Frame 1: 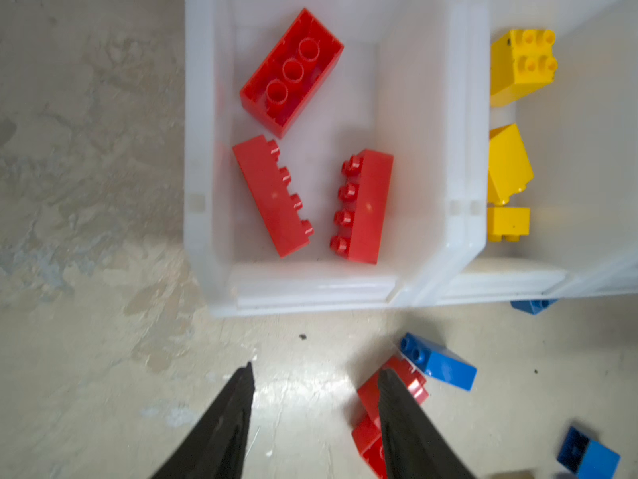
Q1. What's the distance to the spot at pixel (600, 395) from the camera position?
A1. Around 243 mm

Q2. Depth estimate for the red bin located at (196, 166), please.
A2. Around 101 mm

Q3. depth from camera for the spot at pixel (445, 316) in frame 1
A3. Around 211 mm

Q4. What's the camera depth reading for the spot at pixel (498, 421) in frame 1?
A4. Around 224 mm

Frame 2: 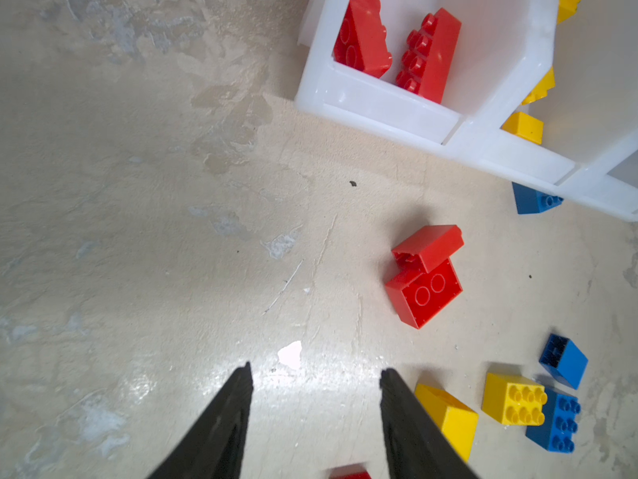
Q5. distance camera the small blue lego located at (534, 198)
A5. Around 238 mm

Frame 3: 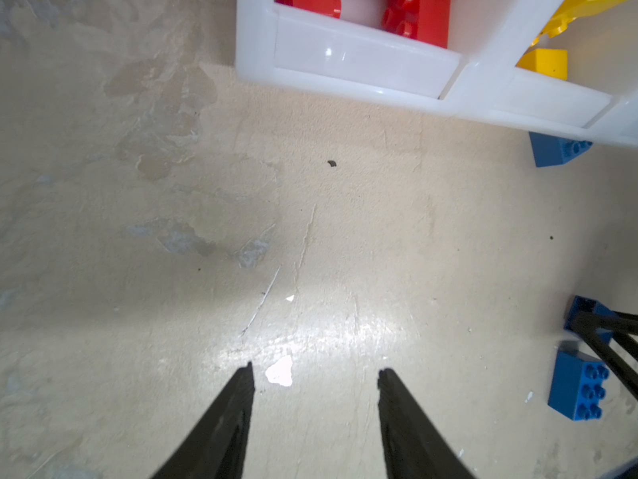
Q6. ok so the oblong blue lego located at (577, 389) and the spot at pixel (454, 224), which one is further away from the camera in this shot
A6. The oblong blue lego located at (577, 389)

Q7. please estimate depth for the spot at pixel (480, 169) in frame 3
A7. Around 195 mm

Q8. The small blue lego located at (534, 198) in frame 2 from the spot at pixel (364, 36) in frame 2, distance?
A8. Around 199 mm

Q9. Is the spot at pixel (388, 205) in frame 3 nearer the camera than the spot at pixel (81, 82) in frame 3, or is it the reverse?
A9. The spot at pixel (81, 82) in frame 3

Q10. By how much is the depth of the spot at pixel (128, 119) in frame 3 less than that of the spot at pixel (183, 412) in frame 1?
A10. 52 mm

